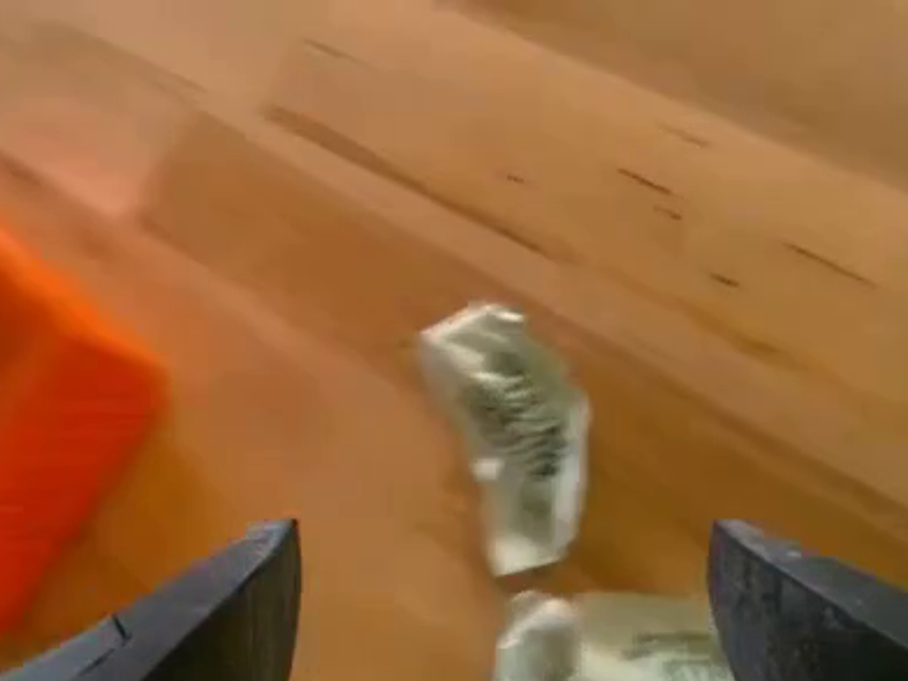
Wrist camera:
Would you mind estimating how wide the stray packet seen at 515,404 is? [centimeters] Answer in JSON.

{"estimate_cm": 3.0}

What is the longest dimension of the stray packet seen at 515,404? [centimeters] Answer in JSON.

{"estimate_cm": 6.2}

